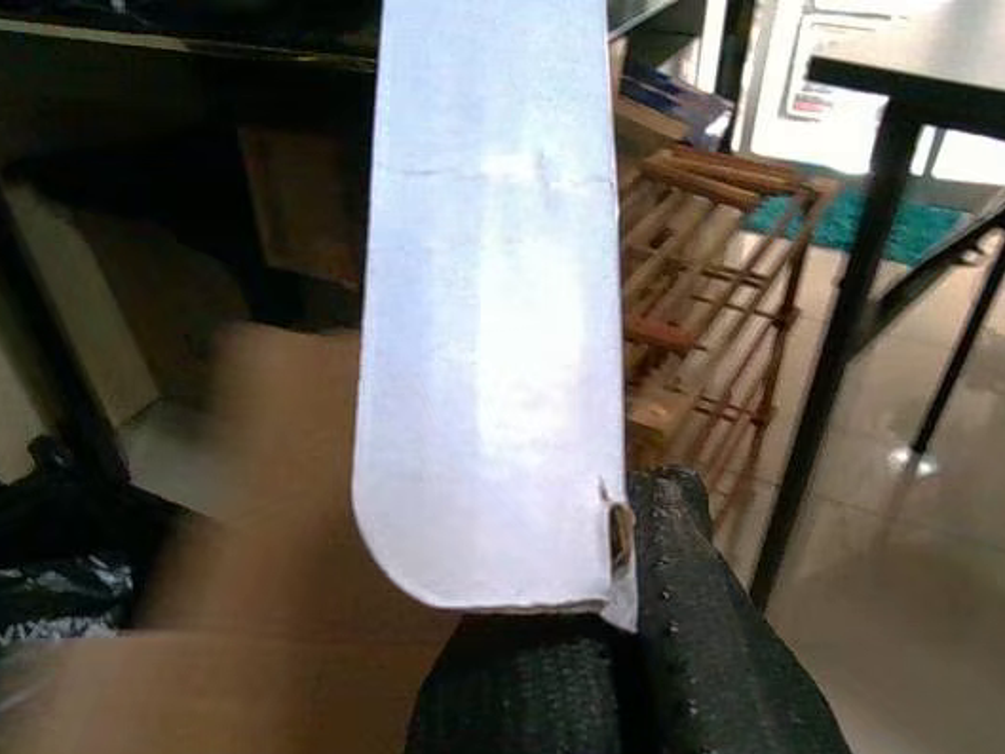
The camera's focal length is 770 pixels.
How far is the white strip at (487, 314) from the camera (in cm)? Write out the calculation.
Real size: about 2.4 cm
Endpoints: (363, 314), (620, 314)
Size in pixels = 620 - 363 = 257 px
Distance = focal length * real size / size in pixels = 770 * 2.4 / 257 = 7.2 cm
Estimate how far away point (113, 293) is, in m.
1.082
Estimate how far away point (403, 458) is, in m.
0.066
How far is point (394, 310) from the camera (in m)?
0.072
